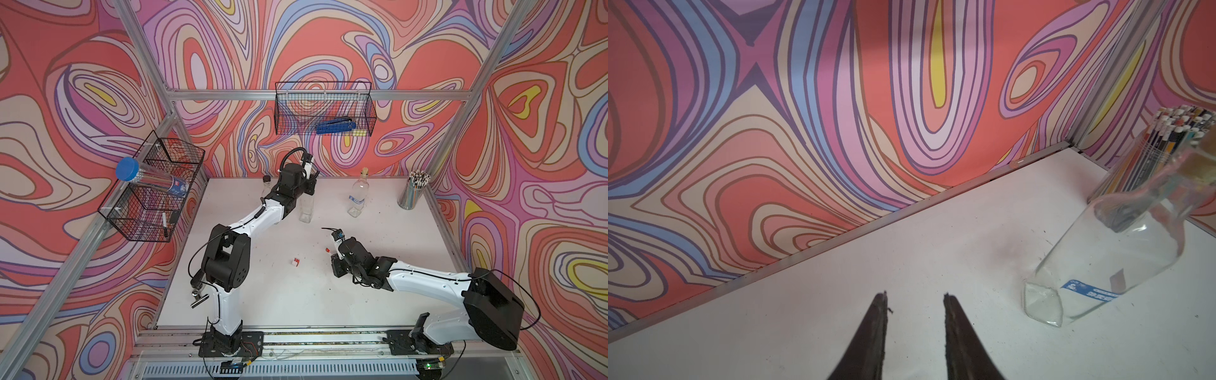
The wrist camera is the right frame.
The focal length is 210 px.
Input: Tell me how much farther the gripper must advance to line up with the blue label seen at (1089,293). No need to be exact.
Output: around 8 centimetres
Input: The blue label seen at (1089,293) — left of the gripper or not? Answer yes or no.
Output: no
